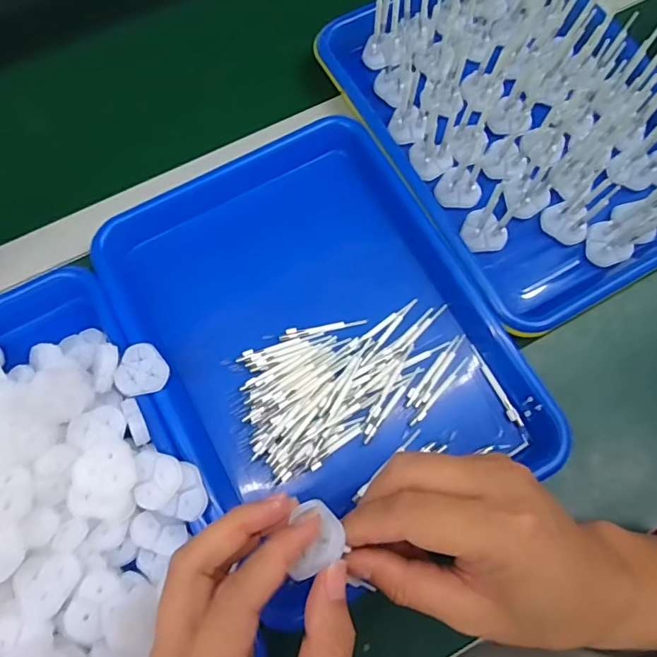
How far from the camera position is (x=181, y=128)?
731 mm

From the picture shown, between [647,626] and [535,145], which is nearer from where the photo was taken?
[647,626]

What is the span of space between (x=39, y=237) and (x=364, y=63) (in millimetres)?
329

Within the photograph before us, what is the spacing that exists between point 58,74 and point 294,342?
570 mm

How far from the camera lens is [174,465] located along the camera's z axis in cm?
31.7

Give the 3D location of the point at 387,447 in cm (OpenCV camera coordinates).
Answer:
(4.4, 8.9, 36.1)

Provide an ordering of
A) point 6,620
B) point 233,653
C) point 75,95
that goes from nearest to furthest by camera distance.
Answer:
1. point 233,653
2. point 6,620
3. point 75,95

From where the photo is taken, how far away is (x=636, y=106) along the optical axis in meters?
0.399

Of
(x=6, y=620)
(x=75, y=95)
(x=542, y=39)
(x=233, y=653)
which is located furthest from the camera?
(x=75, y=95)

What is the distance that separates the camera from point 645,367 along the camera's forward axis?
38.9cm

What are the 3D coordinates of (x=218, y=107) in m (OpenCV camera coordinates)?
(-0.165, -0.333, 0.726)

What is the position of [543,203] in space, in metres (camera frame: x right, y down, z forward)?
(0.178, -0.103, 0.399)

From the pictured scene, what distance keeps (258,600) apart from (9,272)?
1.167 ft

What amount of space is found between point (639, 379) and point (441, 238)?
19.6 centimetres

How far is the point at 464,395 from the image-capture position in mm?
372

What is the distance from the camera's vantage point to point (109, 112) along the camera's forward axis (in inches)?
27.38

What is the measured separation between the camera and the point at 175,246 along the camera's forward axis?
40.7 cm

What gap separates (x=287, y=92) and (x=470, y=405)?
0.555 meters

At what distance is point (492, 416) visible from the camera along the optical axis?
0.367 meters

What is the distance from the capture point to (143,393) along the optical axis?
34.6 centimetres

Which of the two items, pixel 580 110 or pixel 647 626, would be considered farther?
pixel 580 110

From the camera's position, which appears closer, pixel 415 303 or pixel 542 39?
pixel 415 303

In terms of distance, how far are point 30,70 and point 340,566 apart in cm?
73.6
